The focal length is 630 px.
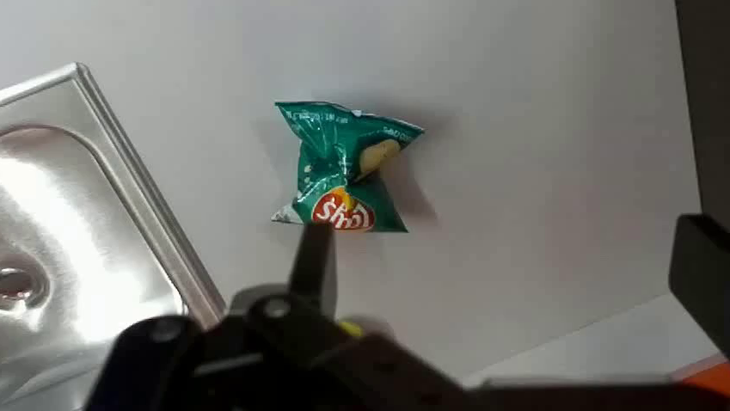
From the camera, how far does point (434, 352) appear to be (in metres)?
0.726

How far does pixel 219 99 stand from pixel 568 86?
333mm

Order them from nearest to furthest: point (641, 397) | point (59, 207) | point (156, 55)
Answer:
point (641, 397)
point (156, 55)
point (59, 207)

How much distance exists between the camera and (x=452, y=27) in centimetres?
55.9

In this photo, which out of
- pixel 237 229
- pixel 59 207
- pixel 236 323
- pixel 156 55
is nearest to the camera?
pixel 236 323

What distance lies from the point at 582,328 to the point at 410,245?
25.2 centimetres

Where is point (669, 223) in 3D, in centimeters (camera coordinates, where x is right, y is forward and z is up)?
(34.3, 69.9, -2.0)

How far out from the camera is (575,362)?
2.461ft

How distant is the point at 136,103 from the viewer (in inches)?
21.63

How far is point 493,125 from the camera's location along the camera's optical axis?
61.1cm

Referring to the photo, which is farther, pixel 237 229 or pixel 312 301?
pixel 237 229

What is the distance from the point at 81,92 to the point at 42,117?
41 mm

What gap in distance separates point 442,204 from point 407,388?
560 mm

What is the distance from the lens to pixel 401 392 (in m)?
0.086

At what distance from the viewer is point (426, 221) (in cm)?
64.8

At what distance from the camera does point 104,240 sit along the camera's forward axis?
70.3cm

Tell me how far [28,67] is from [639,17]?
0.547 m

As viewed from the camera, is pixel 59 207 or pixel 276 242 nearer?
pixel 276 242

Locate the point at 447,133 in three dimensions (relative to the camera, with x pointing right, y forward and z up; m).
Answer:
(0.081, 0.607, 0.070)

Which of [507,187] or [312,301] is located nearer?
[312,301]

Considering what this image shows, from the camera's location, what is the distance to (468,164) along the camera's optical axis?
0.625 metres

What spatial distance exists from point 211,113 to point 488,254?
32.4 centimetres

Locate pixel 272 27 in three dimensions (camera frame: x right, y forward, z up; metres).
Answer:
(-0.079, 0.536, 0.153)
